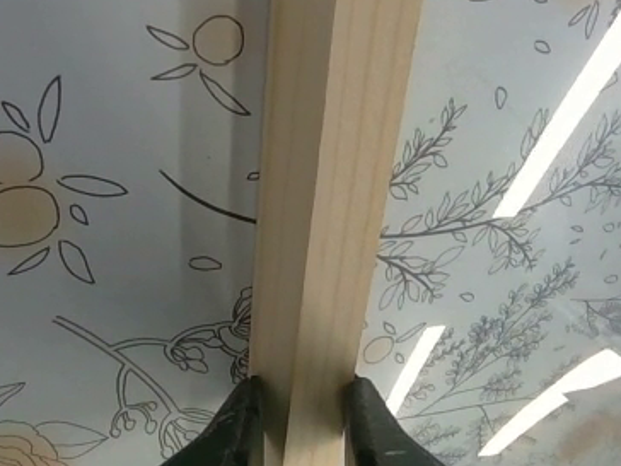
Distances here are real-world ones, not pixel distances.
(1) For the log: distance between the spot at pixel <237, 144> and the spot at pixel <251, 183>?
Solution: About 8mm, straight-line.
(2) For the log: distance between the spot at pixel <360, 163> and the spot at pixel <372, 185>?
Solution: About 5mm, straight-line.
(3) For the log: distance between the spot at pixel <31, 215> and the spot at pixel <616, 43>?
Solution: About 128mm, straight-line.
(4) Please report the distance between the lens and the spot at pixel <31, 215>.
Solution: About 108mm.
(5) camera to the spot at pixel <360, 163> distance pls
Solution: The depth is 110mm.
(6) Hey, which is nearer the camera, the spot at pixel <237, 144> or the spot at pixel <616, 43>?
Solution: The spot at pixel <237, 144> is closer.
